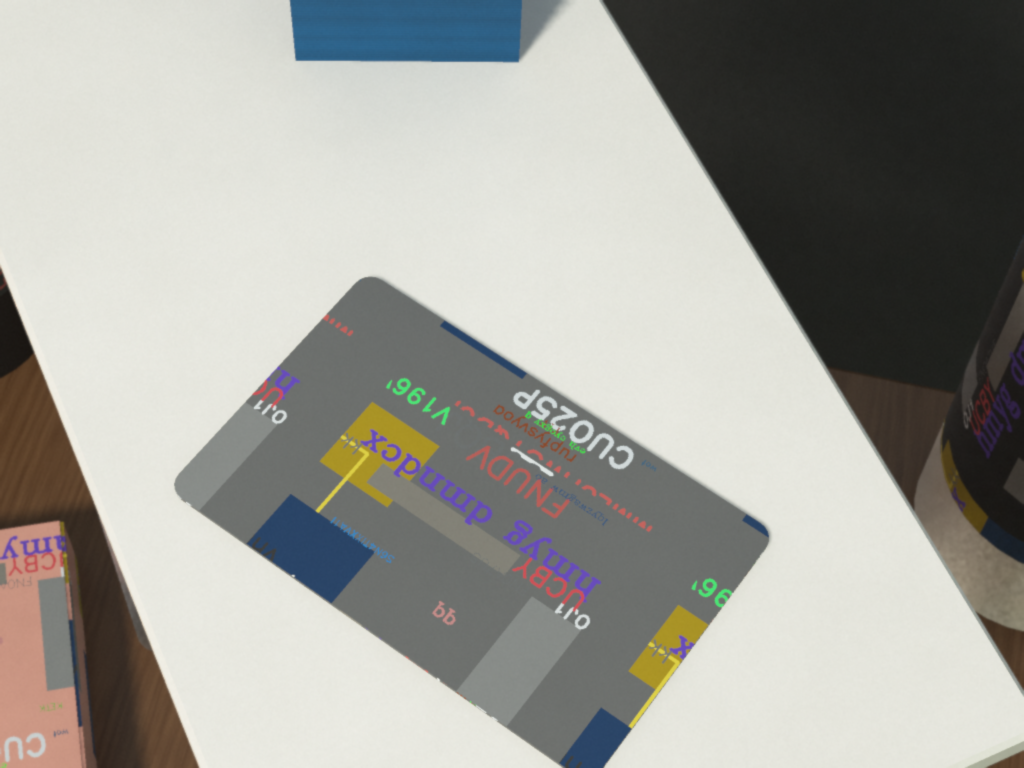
What's the depth of the card seen at (475, 522) in this frame? Tell me briefly.
Looks like 13.5 inches.
What's the depth of the point at (829, 612) in this frame? Tell me briefly.
Looks like 13.3 inches.
What's the depth of the point at (630, 616) in this frame? Tell me briefly.
Looks like 13.2 inches.
What's the depth of the point at (27, 599) in this frame? Tell me briefly.
Looks like 23.3 inches.
What's the depth of the point at (931, 79) in this frame? Tell me briefly.
Looks like 38.2 inches.
What's the depth of the point at (288, 37) in this frame? Tell me briefly.
Looks like 15.5 inches.
